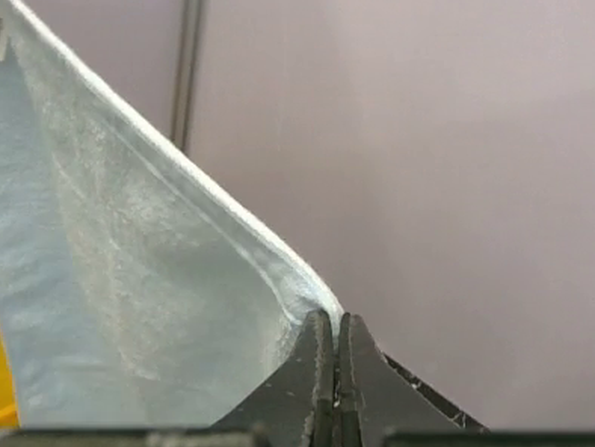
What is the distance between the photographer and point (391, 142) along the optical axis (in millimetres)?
859

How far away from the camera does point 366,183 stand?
912mm

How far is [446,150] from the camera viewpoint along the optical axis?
2.630 ft

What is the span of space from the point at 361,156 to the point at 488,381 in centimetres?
39.2

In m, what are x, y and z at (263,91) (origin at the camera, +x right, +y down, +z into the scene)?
(-0.055, -0.219, 1.001)

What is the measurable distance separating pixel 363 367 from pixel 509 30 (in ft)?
2.276

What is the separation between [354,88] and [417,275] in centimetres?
29.7

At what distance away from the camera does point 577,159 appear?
0.685 m

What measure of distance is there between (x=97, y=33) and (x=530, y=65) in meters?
0.657

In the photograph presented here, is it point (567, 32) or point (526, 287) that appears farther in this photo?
point (526, 287)

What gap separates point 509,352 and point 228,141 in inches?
24.00

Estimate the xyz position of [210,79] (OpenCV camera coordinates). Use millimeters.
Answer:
(-153, -257, 1081)

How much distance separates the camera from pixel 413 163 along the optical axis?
0.845 metres

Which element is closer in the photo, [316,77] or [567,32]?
[567,32]

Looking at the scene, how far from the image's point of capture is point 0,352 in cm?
83.5

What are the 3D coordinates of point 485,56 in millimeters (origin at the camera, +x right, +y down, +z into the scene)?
(234, -208, 727)

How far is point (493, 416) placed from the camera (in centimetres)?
87.7

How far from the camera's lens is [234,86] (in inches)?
41.18

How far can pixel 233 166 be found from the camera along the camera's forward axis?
1111 millimetres

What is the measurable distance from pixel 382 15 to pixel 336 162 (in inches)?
9.21

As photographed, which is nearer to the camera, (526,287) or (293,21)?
(526,287)

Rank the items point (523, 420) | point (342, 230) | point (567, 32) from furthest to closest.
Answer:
1. point (342, 230)
2. point (523, 420)
3. point (567, 32)

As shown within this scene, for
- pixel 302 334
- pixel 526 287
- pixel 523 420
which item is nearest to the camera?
pixel 302 334
